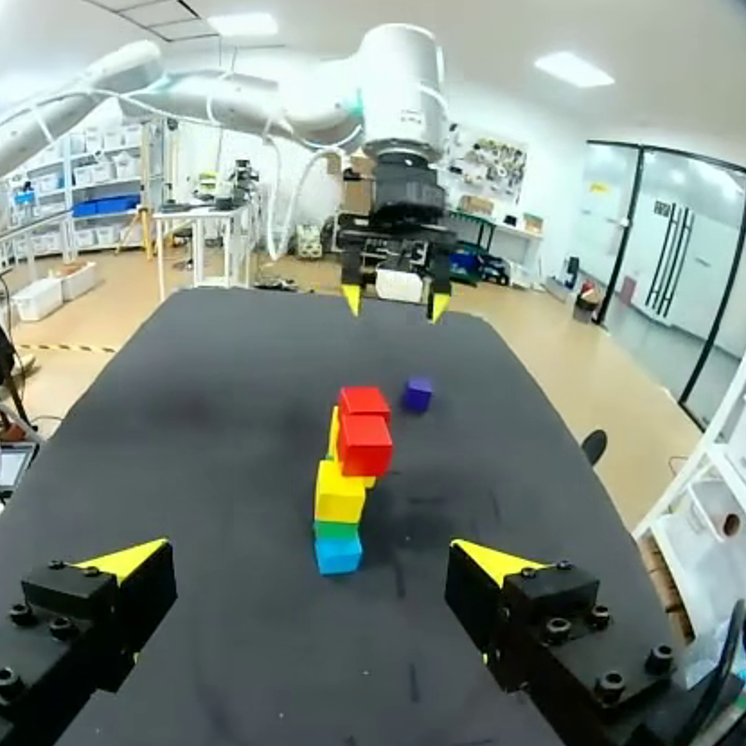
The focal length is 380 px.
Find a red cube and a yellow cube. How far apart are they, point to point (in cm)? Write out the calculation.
Red cube: pixel (362, 443), depth ≈ 23.7 cm
Yellow cube: pixel (338, 502), depth ≈ 24.7 cm
Difference across the image ≈ 4.3 cm
Depth difference = 24.7 − 23.7 = 1.0 cm
Distance = √(difference across the image² + depth difference²) = √(4.3² + 1.0²) = 4.4 cm
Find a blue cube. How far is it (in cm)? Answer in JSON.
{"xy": [338, 556], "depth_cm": 27.0}
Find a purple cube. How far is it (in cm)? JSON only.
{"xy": [417, 389], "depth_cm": 46.1}
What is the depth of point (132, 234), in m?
3.663
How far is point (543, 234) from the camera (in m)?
3.871
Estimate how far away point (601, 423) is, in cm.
188.6
